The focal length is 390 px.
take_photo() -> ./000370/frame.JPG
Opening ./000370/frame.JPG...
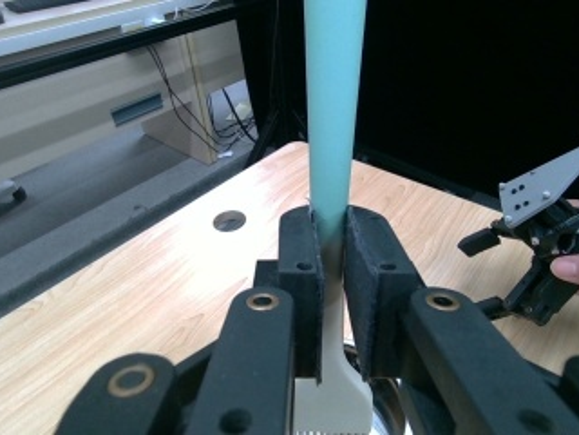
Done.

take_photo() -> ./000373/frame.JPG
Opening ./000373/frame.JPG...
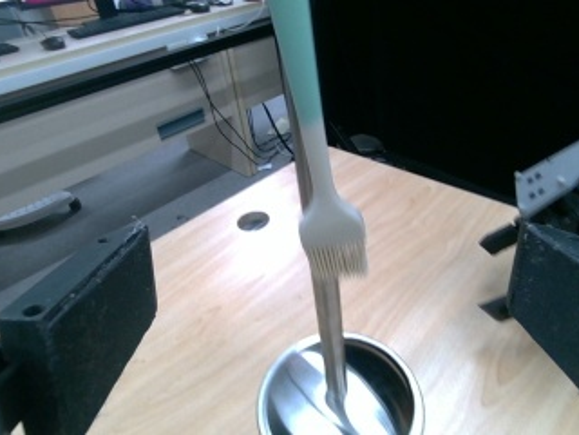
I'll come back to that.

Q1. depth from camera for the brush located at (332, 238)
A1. ~23.2 centimetres.

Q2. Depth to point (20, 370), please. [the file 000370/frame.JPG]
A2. ~41.4 centimetres.

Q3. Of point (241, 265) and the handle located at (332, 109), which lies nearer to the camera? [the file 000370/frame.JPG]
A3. The handle located at (332, 109).

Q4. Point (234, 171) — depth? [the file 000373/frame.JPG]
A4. ~201.7 centimetres.

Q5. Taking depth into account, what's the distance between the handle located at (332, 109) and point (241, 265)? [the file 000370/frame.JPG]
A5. ~44.5 centimetres.

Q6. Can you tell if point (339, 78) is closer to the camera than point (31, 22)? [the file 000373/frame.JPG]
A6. Yep.

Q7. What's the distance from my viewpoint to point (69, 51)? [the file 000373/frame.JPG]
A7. ~123.8 centimetres.

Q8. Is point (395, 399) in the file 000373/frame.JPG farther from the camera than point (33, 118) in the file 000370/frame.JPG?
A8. Nope.

